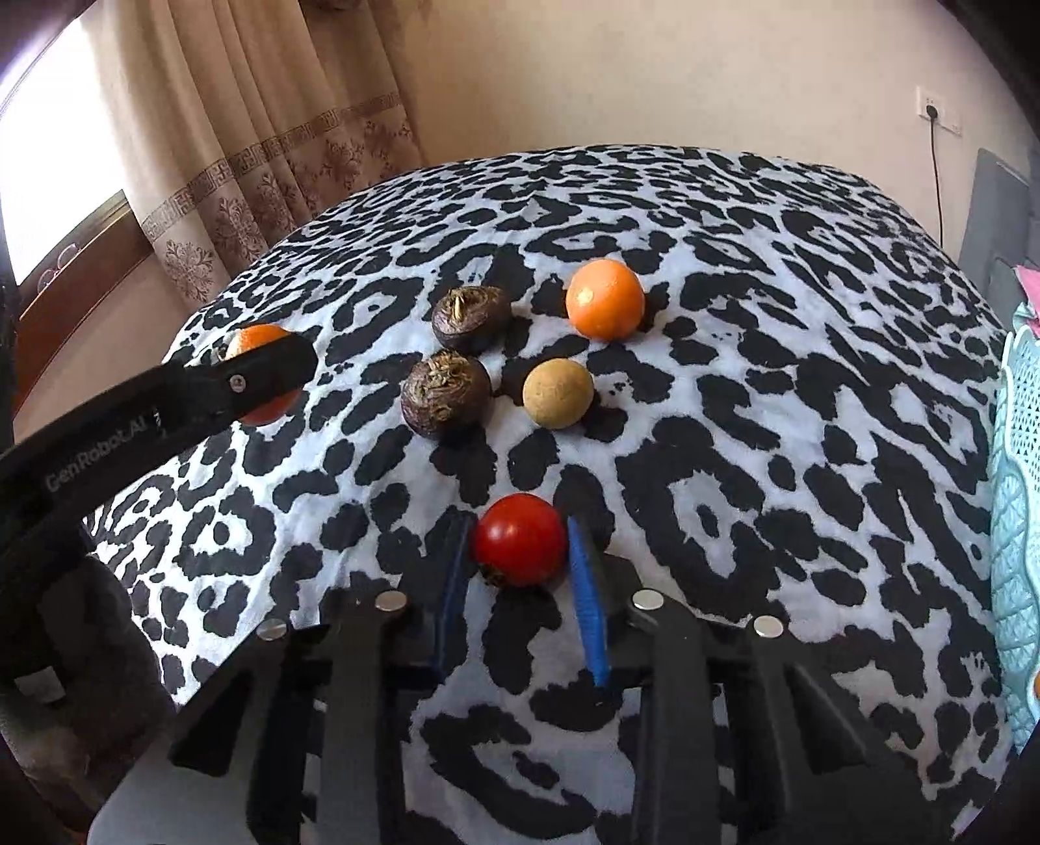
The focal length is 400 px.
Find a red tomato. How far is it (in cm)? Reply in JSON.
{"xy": [520, 536], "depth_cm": 11.2}
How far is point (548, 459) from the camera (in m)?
0.152
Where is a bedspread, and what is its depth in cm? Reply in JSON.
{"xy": [745, 404], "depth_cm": 14.3}
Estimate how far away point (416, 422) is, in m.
0.162
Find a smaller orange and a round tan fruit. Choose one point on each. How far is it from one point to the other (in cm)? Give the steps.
Smaller orange: pixel (606, 299), depth ≈ 16.5 cm
Round tan fruit: pixel (558, 394), depth ≈ 14.5 cm
Difference across the image ≈ 5.0 cm
Depth difference = 16.5 − 14.5 = 2.0 cm
Total distance = √(difference across the image² + depth difference²) = √(5.0² + 2.0²) = 5.4 cm
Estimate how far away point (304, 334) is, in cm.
25.2
